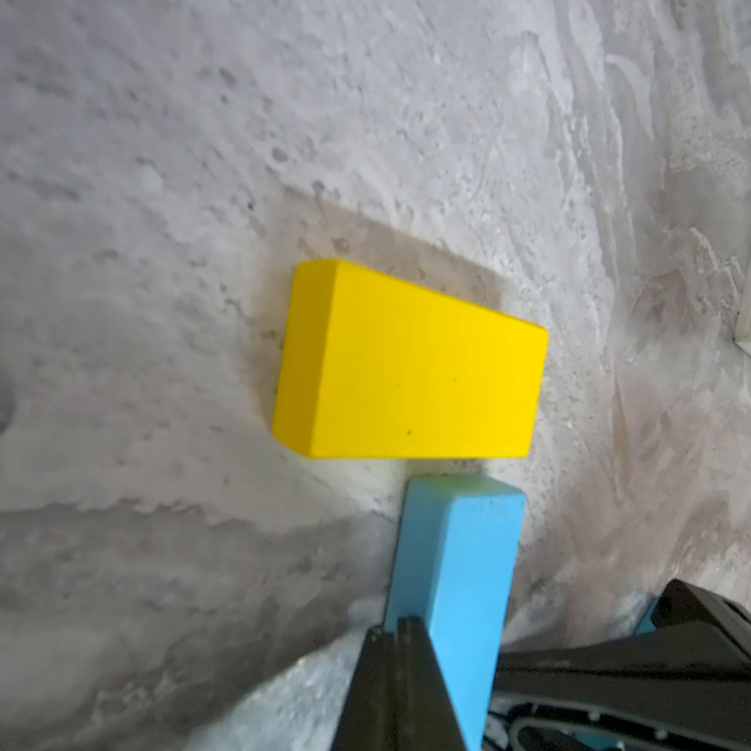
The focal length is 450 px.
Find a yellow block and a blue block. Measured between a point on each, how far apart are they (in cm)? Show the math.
Yellow block: at (409, 370), depth ≈ 8.1 cm
Blue block: at (463, 512), depth ≈ 9.3 cm
Difference across the image ≈ 2.9 cm
Depth difference = 9.3 - 8.1 = 1.2 cm
Total distance = √(difference across the image² + depth difference²) = √(2.9² + 1.2²) = 3.1 cm
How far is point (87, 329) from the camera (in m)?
0.063
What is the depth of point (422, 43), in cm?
9.0
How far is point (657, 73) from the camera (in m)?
0.149
